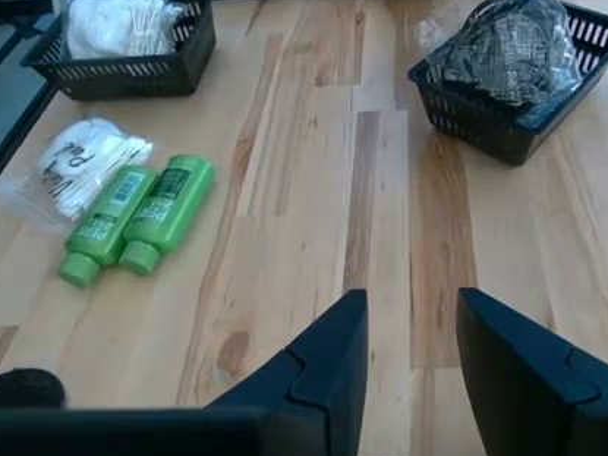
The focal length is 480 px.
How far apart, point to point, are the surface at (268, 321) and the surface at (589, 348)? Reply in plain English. About 19.4 centimetres apart.
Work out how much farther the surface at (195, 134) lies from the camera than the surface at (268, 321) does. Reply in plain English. It's 12.8 centimetres deeper.
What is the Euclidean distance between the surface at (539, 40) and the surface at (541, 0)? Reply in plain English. 2.9 centimetres or so.
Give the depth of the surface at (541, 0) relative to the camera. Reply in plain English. The depth is 31.2 centimetres.
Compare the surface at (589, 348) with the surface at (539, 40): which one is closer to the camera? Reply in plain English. Closer: the surface at (589, 348)
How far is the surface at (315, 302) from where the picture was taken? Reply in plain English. I'd estimate 31.1 centimetres.
